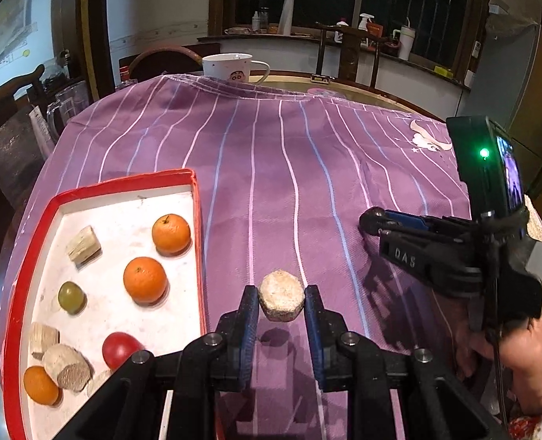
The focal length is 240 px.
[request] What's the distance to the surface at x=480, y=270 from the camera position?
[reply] 3 in.
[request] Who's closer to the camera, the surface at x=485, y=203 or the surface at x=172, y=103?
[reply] The surface at x=485, y=203.
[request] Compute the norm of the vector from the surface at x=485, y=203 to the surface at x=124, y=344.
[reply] 9 in.
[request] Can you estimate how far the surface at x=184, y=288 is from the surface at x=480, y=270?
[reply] 8 in.
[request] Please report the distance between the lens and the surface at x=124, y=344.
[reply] 5 in.
